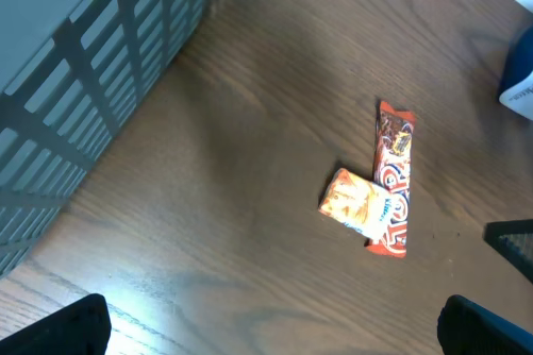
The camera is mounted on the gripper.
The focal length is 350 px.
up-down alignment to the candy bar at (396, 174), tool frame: down by 3.4 in
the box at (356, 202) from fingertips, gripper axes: right by 3.6 in, down by 4.0 in, forward by 10.2 in
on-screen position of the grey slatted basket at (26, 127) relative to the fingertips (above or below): above
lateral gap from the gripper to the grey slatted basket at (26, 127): left by 4.6 in
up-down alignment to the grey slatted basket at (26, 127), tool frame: up by 1.1 in
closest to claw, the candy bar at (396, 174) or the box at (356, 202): the box
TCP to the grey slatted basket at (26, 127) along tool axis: 3.4 in
